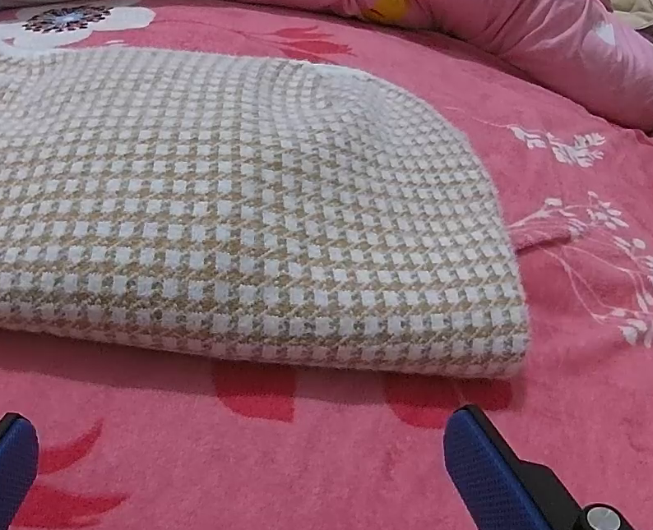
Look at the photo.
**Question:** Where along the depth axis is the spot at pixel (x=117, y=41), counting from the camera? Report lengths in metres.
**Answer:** 0.52m

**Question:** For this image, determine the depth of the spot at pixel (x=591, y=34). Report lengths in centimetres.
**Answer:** 60cm

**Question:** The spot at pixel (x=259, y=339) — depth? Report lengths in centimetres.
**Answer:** 23cm

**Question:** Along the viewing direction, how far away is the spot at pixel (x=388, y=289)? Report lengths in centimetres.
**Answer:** 25cm

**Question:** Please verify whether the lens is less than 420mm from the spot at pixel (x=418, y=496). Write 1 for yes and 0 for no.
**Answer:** 1

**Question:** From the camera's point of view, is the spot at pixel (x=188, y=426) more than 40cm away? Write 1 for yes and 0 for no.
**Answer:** 0

